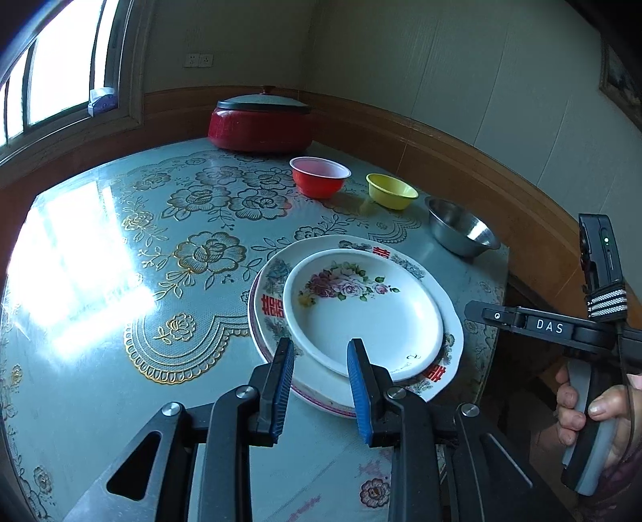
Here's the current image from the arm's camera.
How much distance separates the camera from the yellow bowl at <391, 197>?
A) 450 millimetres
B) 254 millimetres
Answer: A
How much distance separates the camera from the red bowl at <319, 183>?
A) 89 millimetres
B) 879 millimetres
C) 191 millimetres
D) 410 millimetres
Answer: D
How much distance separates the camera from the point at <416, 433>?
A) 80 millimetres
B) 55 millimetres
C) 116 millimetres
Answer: B
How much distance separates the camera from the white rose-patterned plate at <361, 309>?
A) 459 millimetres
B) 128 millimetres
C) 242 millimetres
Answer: C
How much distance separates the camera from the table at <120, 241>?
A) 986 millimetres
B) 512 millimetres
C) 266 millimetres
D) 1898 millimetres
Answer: C
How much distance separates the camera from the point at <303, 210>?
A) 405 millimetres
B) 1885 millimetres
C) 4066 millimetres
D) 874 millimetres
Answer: A
